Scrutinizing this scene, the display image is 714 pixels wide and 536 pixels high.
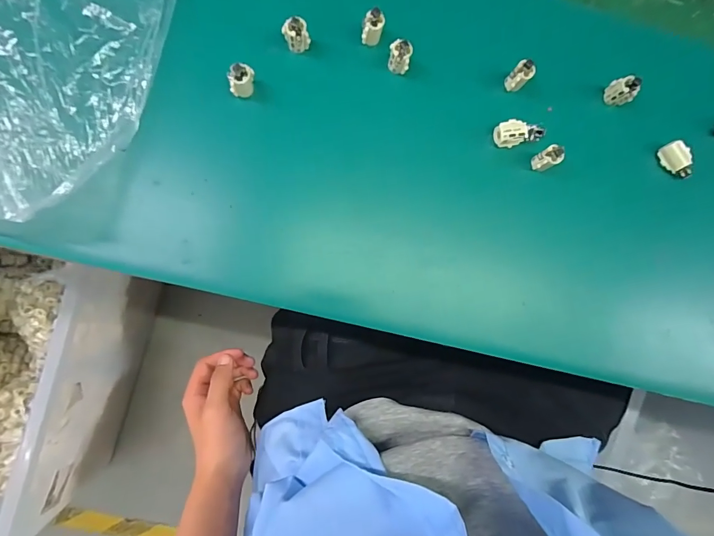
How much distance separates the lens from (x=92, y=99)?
278mm

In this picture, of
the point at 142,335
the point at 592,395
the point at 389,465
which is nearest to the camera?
the point at 389,465

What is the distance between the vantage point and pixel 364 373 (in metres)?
0.437

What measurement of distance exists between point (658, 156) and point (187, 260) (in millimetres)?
386

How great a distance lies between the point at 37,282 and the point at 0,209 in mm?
625

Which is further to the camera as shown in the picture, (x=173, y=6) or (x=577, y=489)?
(x=577, y=489)

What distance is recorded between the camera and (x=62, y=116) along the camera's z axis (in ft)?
0.896

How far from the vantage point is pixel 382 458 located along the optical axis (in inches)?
12.87

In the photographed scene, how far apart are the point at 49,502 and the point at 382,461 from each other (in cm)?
66.6

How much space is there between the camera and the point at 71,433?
66.9 centimetres

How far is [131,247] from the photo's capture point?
277 mm

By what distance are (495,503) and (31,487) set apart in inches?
25.22

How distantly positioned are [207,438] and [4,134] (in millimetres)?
301

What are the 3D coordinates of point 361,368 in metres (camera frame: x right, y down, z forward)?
(0.005, 0.111, 0.436)

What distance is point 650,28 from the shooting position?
1.093ft

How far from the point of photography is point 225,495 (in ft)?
1.264

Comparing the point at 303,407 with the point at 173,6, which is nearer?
the point at 173,6

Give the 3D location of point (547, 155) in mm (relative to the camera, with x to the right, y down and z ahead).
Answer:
(144, -85, 296)

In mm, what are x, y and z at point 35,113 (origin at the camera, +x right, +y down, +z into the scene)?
(-222, -107, 273)

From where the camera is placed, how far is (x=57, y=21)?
27.9cm

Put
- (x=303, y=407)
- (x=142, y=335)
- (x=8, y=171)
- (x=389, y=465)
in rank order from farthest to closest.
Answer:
(x=142, y=335), (x=303, y=407), (x=389, y=465), (x=8, y=171)

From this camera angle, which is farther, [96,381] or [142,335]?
[142,335]
